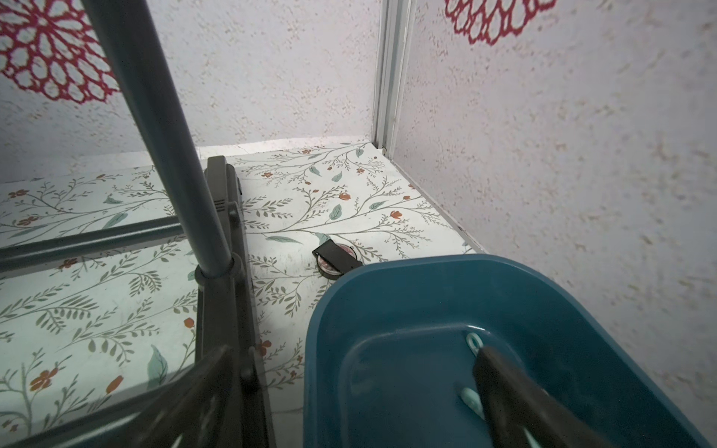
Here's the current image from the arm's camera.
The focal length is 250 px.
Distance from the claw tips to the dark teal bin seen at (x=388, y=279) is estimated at 8.0 cm.
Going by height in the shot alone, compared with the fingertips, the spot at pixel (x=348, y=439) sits lower.
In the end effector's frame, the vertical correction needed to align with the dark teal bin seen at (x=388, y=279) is 2.3 cm down.
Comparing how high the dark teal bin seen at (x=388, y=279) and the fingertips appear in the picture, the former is higher.
